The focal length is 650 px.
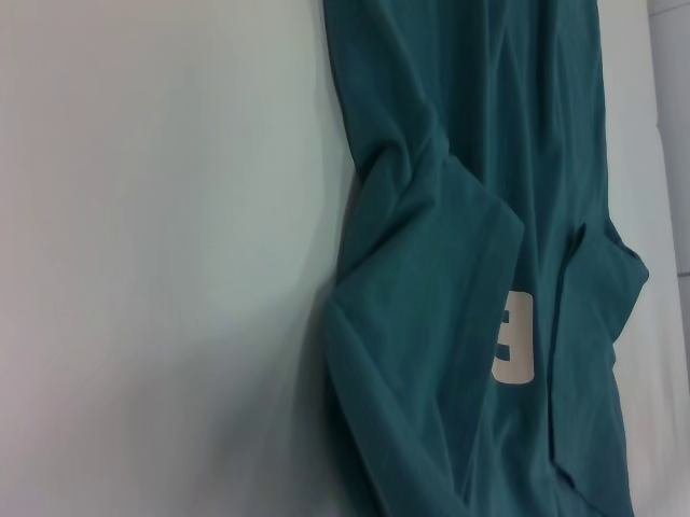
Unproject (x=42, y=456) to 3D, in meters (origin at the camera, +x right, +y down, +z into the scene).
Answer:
(-0.069, 0.045, 0.156)

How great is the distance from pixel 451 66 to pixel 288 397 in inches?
8.63

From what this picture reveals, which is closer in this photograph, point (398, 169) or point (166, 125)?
point (166, 125)

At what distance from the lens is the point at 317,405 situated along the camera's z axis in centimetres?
24.0

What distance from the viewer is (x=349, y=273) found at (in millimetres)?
262

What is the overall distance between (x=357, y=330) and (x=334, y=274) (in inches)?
1.06

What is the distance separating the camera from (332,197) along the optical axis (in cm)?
26.4

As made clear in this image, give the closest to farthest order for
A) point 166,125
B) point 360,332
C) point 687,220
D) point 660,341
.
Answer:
point 166,125
point 360,332
point 660,341
point 687,220

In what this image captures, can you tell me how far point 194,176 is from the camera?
205mm

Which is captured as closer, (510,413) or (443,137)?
(443,137)

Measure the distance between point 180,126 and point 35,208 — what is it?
57 mm

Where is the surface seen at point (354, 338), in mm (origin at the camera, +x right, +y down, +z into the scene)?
(6, 28, 240)

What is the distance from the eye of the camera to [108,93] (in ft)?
0.602

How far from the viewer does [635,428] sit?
0.598 meters

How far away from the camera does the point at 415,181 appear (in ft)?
0.905

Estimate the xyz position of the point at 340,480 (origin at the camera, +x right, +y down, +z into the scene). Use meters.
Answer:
(0.001, 0.081, 0.245)

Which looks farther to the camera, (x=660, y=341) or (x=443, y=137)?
(x=660, y=341)

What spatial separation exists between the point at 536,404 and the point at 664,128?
2.330 feet

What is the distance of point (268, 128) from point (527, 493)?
25.0cm

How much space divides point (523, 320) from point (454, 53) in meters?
0.156

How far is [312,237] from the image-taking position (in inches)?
9.85

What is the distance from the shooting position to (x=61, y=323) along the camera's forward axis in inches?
6.44

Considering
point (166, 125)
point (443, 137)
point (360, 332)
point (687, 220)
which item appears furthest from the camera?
point (687, 220)
